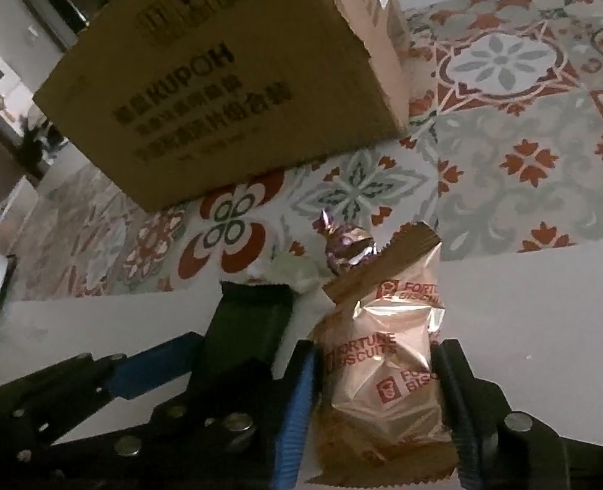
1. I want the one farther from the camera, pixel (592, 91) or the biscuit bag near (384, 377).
pixel (592, 91)
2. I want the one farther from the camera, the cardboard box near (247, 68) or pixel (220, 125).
pixel (220, 125)
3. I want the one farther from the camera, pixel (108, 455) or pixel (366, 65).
pixel (366, 65)
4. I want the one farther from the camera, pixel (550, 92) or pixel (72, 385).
pixel (550, 92)
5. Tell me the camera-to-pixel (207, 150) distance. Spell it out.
twenty-four centimetres
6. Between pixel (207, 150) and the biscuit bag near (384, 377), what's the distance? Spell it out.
nineteen centimetres
